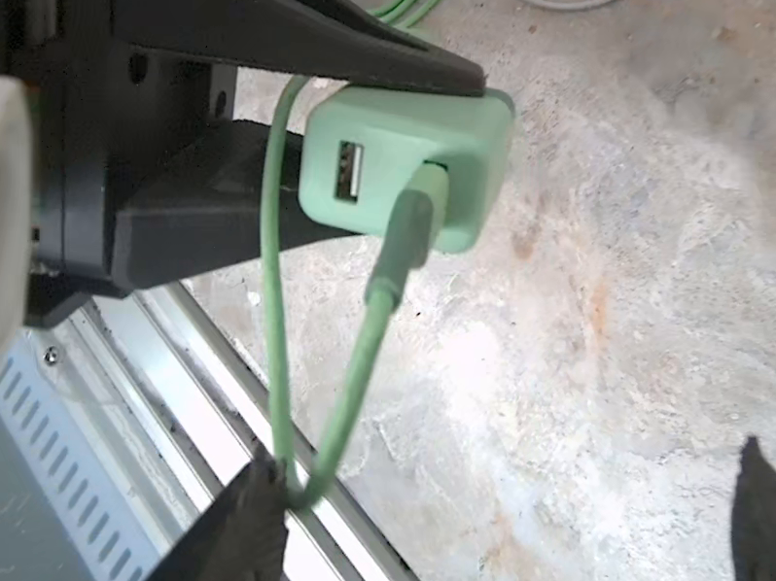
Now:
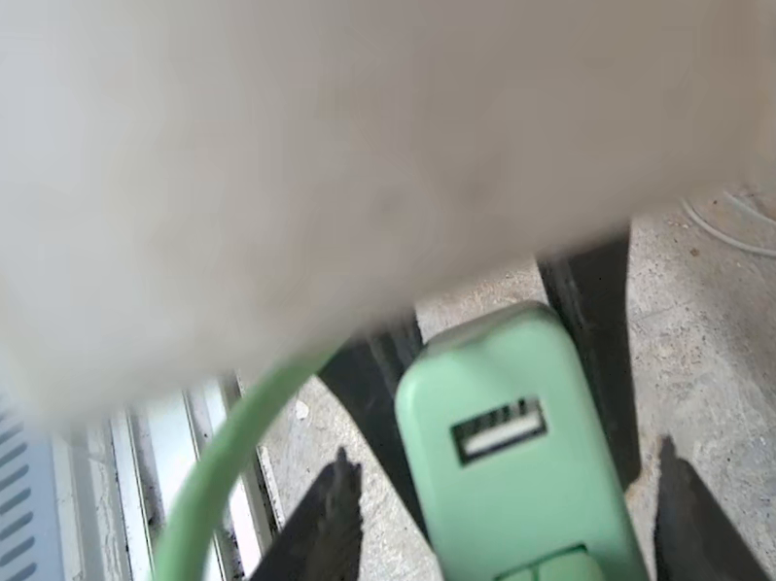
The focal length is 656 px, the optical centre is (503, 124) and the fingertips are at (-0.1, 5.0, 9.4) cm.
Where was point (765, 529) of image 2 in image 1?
[639, 234]
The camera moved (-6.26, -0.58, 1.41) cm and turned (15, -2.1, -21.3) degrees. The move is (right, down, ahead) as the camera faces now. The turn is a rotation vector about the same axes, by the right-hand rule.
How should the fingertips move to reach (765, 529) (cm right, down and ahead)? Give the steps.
Same point in image 1: (639, 234)
Lens distortion: small
With the camera's turn undone = (639, 234) rotated by (-15, 2.1, 21.3) degrees = (590, 474)
Shift in x = 590 - 765 = -175 px
Pixels from centre = 590 - 503 = 87 px
Depth = (focal length × move right - pixels from centre × move ahead) / shift = (656 × (-6.26) - 87 × 1.41) / (-175) = (-4106.56 - 122.67) / (-175) = -4229.23 / (-175) = 24.2 cm
Right of the camera ≈ 9.8 cm
Down from the camera ≈ 13.9 cm
From the fingertips = (right, down, depth) - fingertips = (9.8, 13.9, 24.2) - (-0.1, 5.0, 9.4) = (9.9, 8.9, 14.8) cm
Would the fingertips close on that exact spot? no
